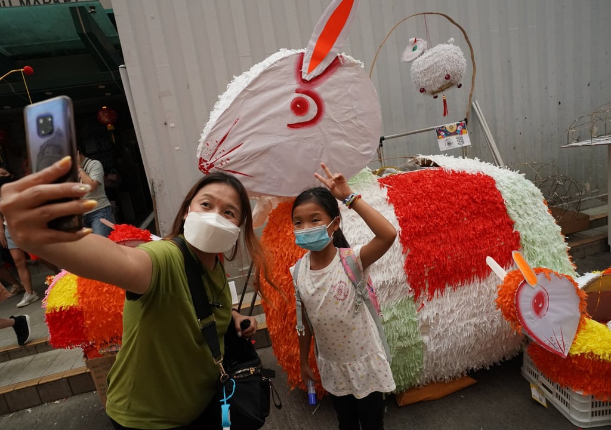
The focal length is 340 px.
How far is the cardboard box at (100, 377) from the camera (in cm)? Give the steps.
Edge pixels: (115, 354), (103, 407)
Real size ≈ 30.7 cm
Size in the image = √((115 − 103)² + (407 − 354)²) = 54 px
Distance from the camera = focal length × real size / size in the image = 340 × 30.7 / 54 = 193.3 cm
